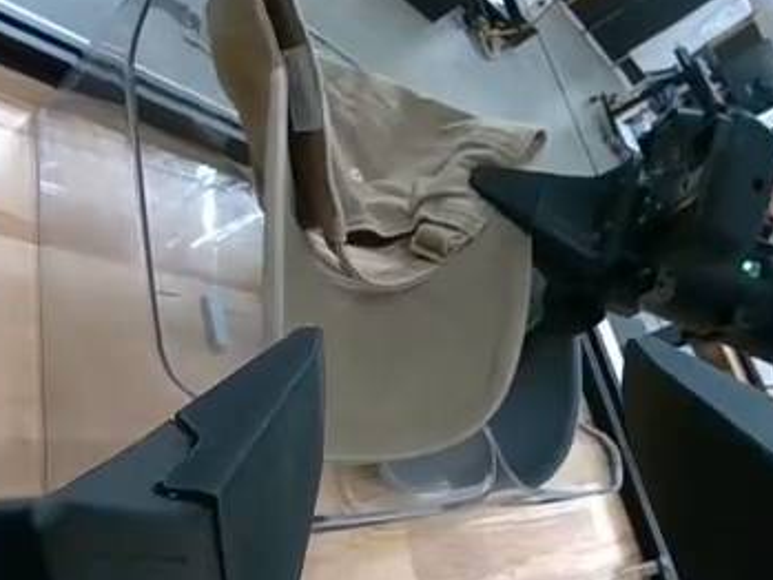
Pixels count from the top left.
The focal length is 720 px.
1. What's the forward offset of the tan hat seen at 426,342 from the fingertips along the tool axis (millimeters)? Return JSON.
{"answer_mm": 181}
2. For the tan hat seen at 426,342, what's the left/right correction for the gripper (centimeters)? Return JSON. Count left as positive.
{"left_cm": 1.5}
